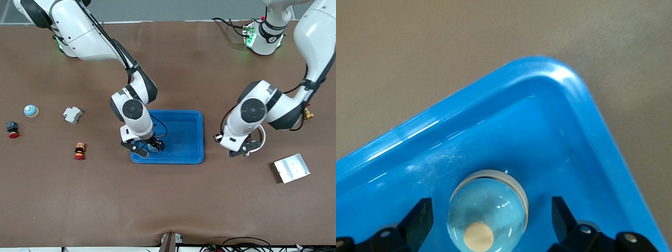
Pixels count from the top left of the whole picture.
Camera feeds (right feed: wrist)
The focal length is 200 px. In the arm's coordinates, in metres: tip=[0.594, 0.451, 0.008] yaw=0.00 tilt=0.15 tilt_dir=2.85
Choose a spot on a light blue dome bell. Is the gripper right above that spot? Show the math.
Light blue dome bell: at (488, 213)
Where the gripper would land: (491, 200)
Gap right in the picture ≈ 0.004 m
Gap up in the picture ≈ 0.003 m
Picture right, in the arm's axes = (cos(yaw), sin(yaw)) = (cos(0.00), sin(0.00)) = (1.000, 0.000)
Picture up, in the arm's axes = (-sin(yaw), cos(yaw)) = (0.000, 1.000)
Move = gap right × picture right + gap up × picture up = 0.004 × (1.000, 0.000) + 0.003 × (0.000, 1.000) = (0.004, 0.003) m
New position = tip + move = (0.594, 0.451) + (0.004, 0.003) = (0.598, 0.454) m
Distance to move = √(0.004² + 0.003²) = 0.005 m
Lined up (within 0.02 m)? 0.005 < 0.02, so yes
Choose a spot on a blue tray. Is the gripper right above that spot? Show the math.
Blue tray: at (546, 65)
Where the gripper would land: (491, 200)
Gap right in the picture ≈ 0.042 m
Gap up in the picture ≈ 0.100 m
Picture right, in the arm's axes = (cos(yaw), sin(yaw)) = (cos(0.00), sin(0.00)) = (1.000, 0.000)
Picture up, in the arm's axes = (-sin(yaw), cos(yaw)) = (0.000, 1.000)
Move = gap right × picture right + gap up × picture up = 0.042 × (1.000, 0.000) + 0.100 × (0.000, 1.000) = (0.042, 0.100) m
New position = tip + move = (0.594, 0.451) + (0.042, 0.100) = (0.636, 0.551) m
Distance to move = √(0.042² + 0.100²) = 0.108 m
Lined up (within 0.02 m)? 0.108 ≥ 0.02, so no
